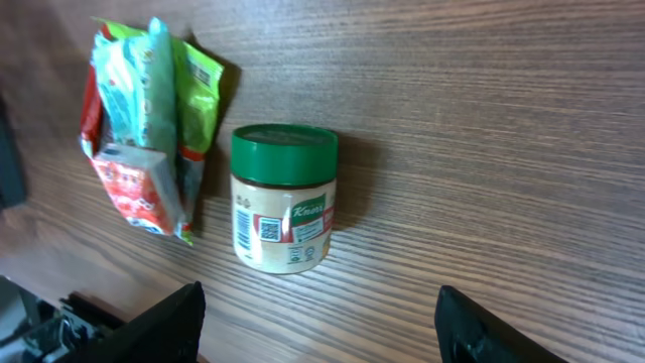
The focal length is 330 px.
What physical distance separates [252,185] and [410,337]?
165 millimetres

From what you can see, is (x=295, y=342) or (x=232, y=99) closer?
(x=232, y=99)

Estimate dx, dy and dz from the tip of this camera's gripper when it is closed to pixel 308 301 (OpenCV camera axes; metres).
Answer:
(-0.009, 0.069, 0.186)

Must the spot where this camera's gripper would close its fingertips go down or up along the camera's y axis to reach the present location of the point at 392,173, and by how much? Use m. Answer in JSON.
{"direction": "up", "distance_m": 0.039}

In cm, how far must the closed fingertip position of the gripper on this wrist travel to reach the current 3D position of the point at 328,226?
11.3

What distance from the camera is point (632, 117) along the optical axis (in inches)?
5.92

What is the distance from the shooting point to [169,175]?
25.5 centimetres

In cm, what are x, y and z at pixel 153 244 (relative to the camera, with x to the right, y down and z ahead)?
(-19.0, 7.3, 37.4)

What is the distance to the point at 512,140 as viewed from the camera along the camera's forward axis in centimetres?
17.6

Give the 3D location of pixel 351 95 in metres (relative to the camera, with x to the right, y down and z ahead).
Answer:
(0.021, -0.055, 0.212)

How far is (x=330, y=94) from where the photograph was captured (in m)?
0.219

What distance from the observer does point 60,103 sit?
38.7cm

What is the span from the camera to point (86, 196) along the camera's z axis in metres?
0.420

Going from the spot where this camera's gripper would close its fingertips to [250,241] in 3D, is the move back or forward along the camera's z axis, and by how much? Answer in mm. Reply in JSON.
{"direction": "forward", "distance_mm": 101}

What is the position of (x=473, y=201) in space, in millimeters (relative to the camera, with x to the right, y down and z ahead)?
(92, 12, 194)

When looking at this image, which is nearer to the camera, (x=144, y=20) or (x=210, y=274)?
(x=144, y=20)

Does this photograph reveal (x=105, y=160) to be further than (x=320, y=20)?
Yes

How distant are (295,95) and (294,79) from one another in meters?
0.011

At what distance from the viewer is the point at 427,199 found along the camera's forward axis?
0.207m

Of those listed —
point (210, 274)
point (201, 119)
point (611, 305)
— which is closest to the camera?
point (611, 305)

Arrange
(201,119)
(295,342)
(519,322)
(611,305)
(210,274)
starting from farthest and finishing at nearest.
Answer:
(210,274), (295,342), (201,119), (519,322), (611,305)

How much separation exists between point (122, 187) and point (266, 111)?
0.122m

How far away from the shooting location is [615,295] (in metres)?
0.173

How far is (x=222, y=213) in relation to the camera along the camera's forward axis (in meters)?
0.303

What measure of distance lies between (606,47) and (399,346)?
22.3 centimetres

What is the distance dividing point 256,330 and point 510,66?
30.8cm

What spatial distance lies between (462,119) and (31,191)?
61.3cm
